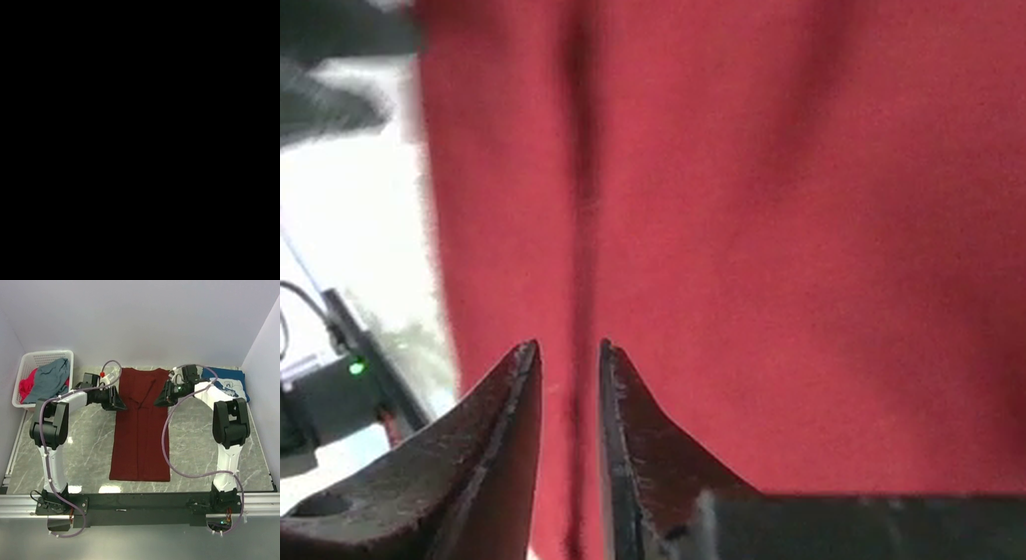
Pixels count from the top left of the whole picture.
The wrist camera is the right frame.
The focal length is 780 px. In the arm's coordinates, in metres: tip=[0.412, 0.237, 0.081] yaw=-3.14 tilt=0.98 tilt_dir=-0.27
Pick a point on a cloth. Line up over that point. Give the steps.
Cloth: pixel (837, 90)
Spot straight below the gripper: (777, 262)
Offset right in the picture ≈ 0.008 m
Offset up in the picture ≈ 0.044 m
Picture right, in the arm's axes = (cos(yaw), sin(yaw)) = (cos(-3.14), sin(-3.14)) = (-1.000, -0.002)
Picture up, in the arm's axes = (-sin(yaw), cos(yaw)) = (0.002, -1.000)
Move = offset right × picture right + offset up × picture up = 0.008 × (-1.000, -0.002) + 0.044 × (0.002, -1.000) = (-0.008, -0.044) m
Target = tip + move = (0.412, 0.237) + (-0.008, -0.044) = (0.404, 0.193) m
Length of the move = √((-0.008)² + (-0.044)²) = 0.045 m
Lined up to begin with (within 0.02 m)? 0.045 ≥ 0.02, so no
